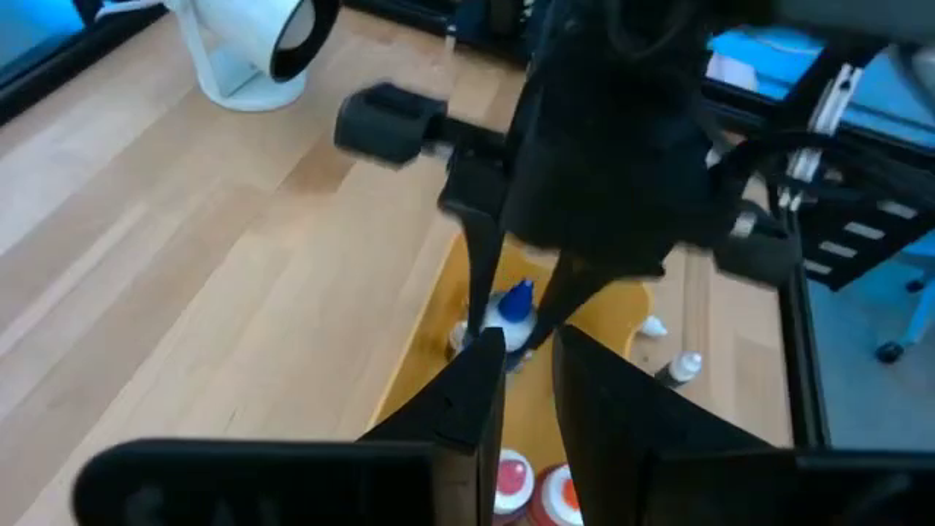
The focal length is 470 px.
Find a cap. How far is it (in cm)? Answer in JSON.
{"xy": [514, 307], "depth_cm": 22.8}
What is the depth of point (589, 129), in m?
0.120
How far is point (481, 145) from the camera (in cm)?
18.6
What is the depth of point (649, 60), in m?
0.138
